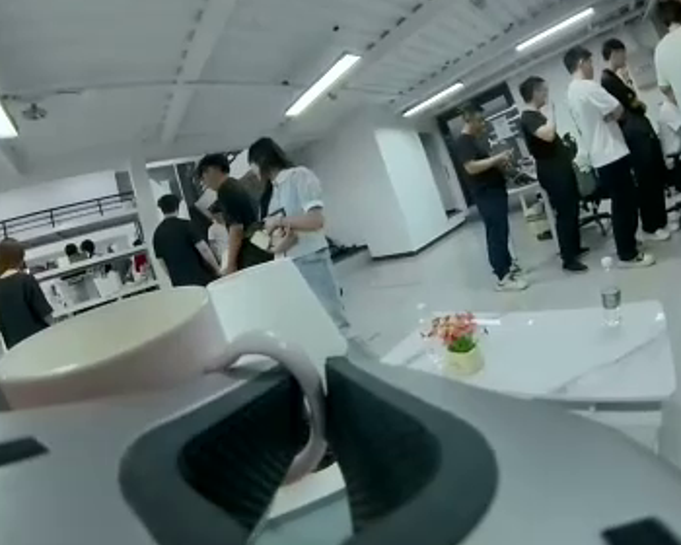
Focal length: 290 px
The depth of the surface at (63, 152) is 2.61m.
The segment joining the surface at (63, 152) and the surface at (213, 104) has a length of 2.16m.
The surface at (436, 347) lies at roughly 1.21m from the camera.
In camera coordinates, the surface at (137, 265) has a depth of 3.28m.
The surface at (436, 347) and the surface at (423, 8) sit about 3.33m from each other.
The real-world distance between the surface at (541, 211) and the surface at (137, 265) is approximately 5.44m.
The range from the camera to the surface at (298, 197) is 1.53m.
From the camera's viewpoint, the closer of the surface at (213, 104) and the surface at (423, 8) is the surface at (423, 8).
